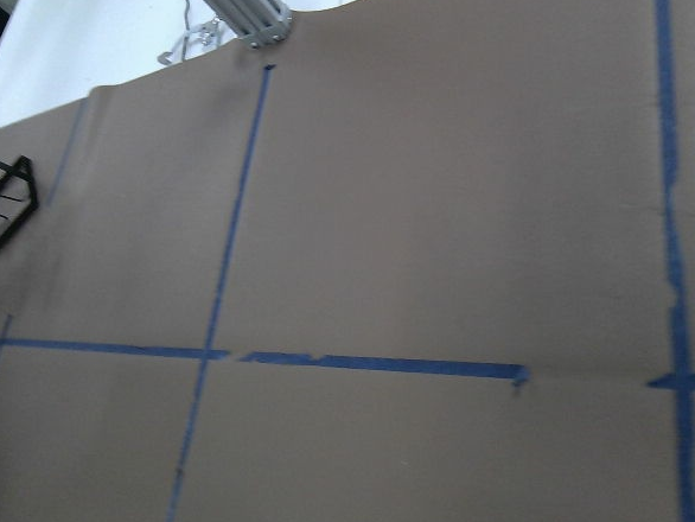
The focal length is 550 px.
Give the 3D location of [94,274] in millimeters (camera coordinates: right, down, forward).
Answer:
(-320, 17, 687)

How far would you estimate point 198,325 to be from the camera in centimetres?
55.4

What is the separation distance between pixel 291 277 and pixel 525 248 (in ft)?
0.70

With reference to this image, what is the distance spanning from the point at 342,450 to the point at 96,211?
50.8 centimetres

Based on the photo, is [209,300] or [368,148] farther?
[209,300]

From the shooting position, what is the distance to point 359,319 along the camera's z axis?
0.46m

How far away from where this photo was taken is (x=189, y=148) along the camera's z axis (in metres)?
0.68

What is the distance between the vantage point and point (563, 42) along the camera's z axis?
452 mm

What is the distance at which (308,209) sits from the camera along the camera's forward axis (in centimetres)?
53.2

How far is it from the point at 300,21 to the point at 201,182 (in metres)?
0.22

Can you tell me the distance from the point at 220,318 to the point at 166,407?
10.2cm

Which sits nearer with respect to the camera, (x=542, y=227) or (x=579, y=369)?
(x=579, y=369)

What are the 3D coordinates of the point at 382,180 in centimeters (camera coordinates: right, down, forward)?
(3.2, -7.2, 49.8)

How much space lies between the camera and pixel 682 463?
1.016 feet

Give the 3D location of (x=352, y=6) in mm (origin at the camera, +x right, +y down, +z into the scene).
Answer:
(6, -280, 608)

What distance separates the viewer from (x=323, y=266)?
0.50 metres

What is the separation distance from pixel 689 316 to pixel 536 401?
105 millimetres

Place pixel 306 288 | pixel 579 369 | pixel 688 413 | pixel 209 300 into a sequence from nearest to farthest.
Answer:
1. pixel 688 413
2. pixel 579 369
3. pixel 306 288
4. pixel 209 300

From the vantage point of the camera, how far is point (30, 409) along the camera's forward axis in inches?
25.80

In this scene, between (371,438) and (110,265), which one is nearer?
(371,438)

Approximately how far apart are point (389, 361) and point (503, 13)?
1.065 feet

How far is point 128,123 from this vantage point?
0.78m

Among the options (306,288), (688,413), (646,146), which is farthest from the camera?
(306,288)
